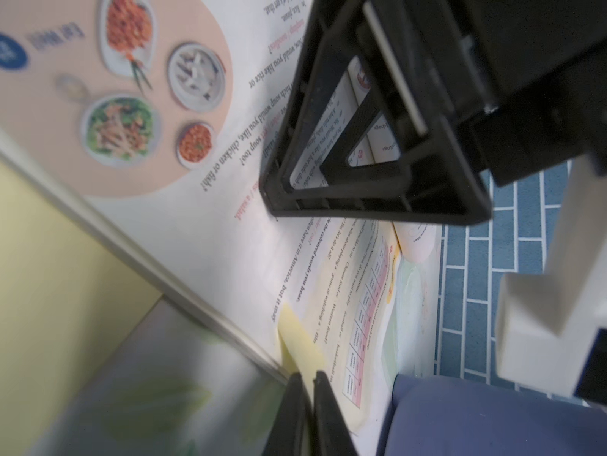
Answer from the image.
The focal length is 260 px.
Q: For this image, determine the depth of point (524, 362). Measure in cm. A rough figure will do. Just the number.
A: 9
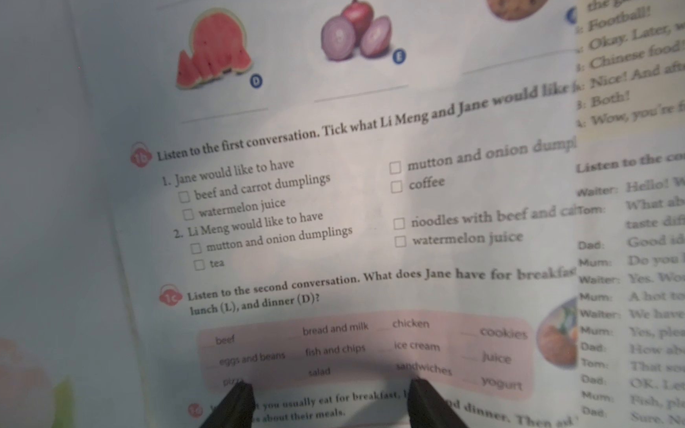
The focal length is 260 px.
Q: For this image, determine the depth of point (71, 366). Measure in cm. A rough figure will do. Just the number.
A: 10
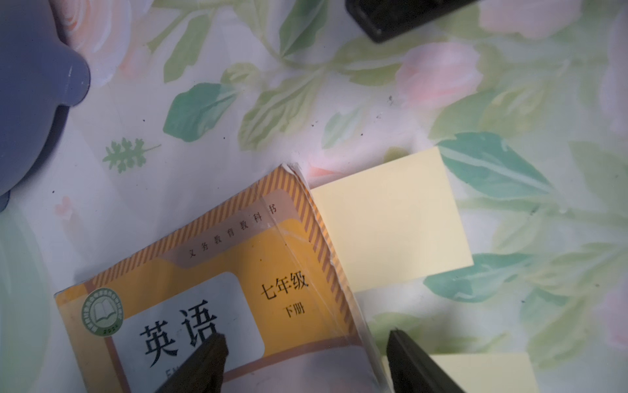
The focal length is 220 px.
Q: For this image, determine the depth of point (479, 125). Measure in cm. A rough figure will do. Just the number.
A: 11
